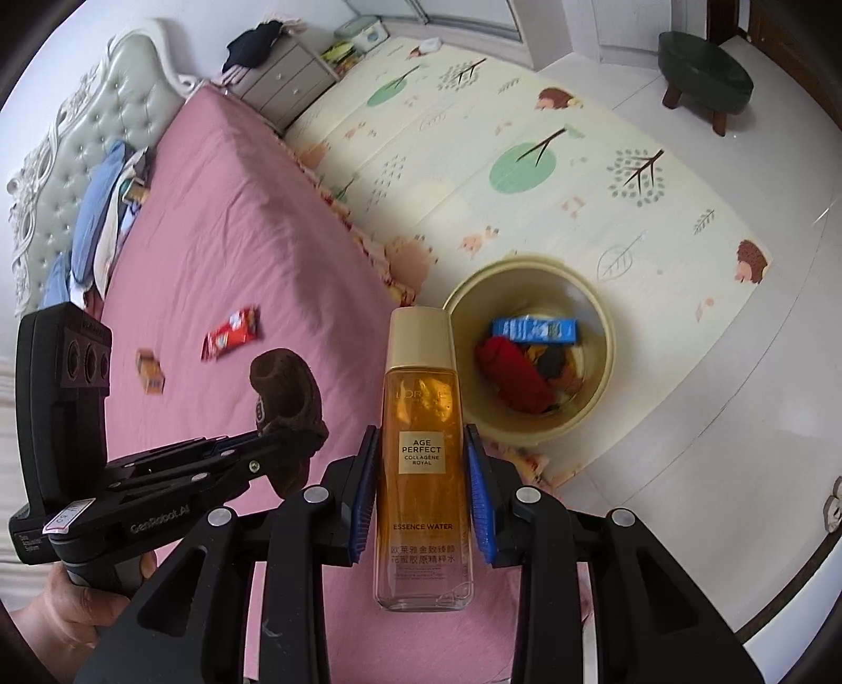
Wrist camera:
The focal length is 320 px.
So how far away from us is the pink bed near (x=252, y=252) in this picture? -> ~37.2 centimetres
which one is more distant the red wrapper near (x=231, y=337) or the small orange box near (x=150, y=371) -> the small orange box
Give your best guess for how wide the amber bottle near (x=421, y=452) is. -> ~2.7 centimetres
Is the patterned floor mat near (x=526, y=157) nearer to the camera than the bin near (x=604, y=327), or the other way round? -> the bin
How far does the camera sit from the amber bottle near (x=421, y=452)? -> ~10.1 centimetres
